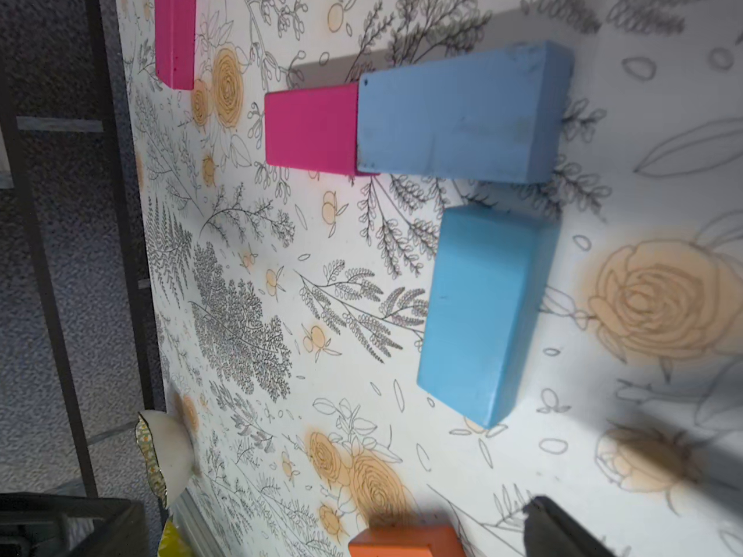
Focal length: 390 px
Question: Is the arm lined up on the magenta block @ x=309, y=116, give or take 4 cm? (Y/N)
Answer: N

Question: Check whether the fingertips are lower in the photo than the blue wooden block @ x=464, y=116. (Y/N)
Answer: Y

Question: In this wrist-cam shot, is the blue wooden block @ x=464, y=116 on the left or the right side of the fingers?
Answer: right

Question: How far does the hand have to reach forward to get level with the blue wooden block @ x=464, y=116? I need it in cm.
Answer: 5.5

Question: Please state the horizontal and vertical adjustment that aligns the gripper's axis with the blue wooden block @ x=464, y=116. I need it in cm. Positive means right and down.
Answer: 3.5, -8.1

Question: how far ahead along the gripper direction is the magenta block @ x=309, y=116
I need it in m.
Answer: 0.107

